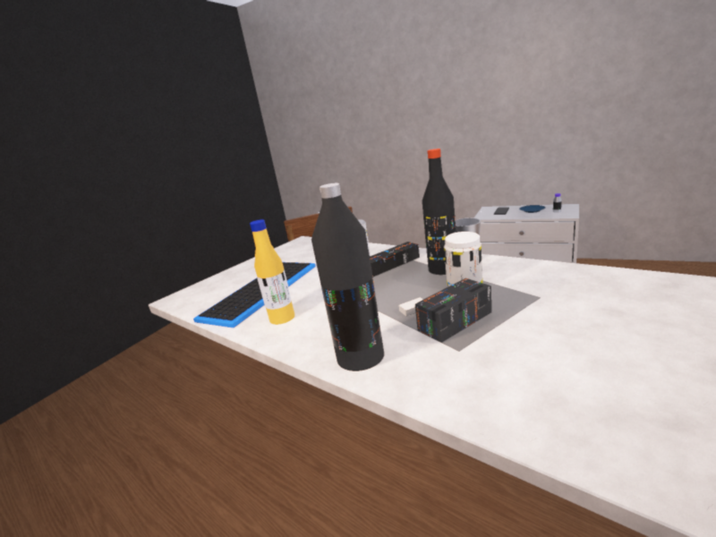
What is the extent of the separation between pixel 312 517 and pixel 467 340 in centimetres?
114.5

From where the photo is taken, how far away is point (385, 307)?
0.838m

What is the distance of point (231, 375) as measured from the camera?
2332 millimetres

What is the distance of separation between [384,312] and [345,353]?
0.658 ft

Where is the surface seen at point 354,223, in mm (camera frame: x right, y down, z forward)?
(-5, -69, 576)

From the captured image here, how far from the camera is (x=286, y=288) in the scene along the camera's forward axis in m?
0.836

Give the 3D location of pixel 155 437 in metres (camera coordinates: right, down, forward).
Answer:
(-1.040, 0.866, 1.933)

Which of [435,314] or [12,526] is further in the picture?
[12,526]

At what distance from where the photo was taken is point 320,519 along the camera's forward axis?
1395 mm

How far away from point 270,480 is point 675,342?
1.531 meters

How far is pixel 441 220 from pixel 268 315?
0.458 metres

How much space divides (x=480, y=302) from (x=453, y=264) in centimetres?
13.5

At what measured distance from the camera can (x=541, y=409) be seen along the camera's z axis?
1.665ft

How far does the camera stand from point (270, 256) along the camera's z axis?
31.39 inches

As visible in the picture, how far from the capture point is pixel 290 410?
1.961m

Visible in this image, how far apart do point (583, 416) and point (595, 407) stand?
0.026 meters

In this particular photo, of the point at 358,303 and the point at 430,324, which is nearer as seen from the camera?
the point at 358,303

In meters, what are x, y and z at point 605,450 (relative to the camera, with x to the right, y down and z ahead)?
(0.287, 0.211, 0.437)

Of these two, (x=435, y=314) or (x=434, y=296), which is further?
(x=434, y=296)

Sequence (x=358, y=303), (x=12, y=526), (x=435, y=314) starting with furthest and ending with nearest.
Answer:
(x=12, y=526) → (x=435, y=314) → (x=358, y=303)

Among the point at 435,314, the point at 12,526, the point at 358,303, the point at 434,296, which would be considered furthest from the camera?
the point at 12,526

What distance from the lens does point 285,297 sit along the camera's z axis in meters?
0.834

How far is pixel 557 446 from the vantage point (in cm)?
45.2
